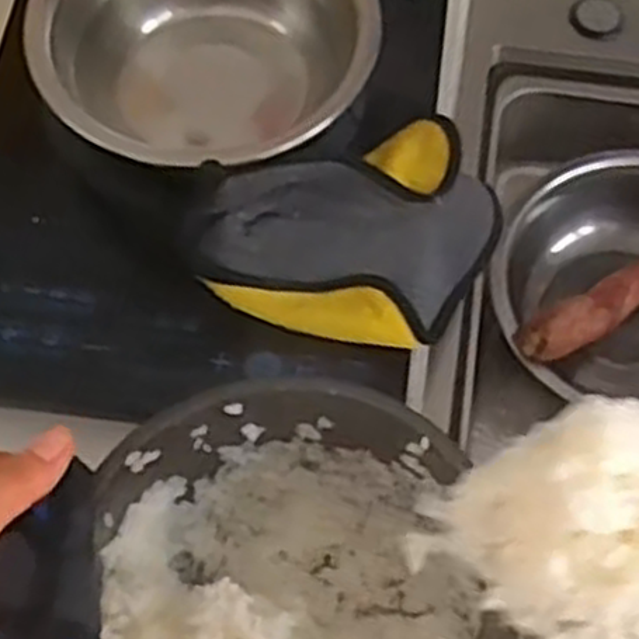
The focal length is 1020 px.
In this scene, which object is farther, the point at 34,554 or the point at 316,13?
the point at 316,13

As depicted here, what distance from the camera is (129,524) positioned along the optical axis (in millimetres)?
508

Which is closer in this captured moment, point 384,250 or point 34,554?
point 34,554

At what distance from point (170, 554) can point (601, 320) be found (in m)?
0.326

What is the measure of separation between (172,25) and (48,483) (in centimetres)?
33.6

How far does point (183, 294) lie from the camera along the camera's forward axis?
0.588 m

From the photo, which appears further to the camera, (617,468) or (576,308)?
(576,308)

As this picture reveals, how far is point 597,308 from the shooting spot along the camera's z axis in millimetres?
683

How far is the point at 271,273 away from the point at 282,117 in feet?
0.321

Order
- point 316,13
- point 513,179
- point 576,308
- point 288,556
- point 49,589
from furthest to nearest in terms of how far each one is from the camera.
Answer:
point 513,179, point 576,308, point 316,13, point 288,556, point 49,589

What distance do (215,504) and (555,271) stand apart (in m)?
0.314

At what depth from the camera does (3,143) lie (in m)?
0.631

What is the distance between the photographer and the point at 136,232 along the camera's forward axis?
0.604 meters

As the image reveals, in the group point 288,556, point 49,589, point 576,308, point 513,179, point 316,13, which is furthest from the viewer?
point 513,179

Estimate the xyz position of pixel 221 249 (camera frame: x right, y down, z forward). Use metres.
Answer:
(-0.056, -0.040, 0.591)

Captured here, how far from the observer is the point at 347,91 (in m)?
0.569

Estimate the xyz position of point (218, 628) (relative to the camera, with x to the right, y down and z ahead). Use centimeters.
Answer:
(-4.8, 14.7, 47.4)

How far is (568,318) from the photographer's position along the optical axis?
2.153 ft

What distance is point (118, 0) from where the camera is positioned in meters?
0.636

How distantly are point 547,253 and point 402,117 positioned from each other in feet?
0.521

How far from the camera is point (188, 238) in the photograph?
1.953 feet

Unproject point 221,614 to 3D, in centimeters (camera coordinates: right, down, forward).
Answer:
(-4.7, 14.0, 47.5)
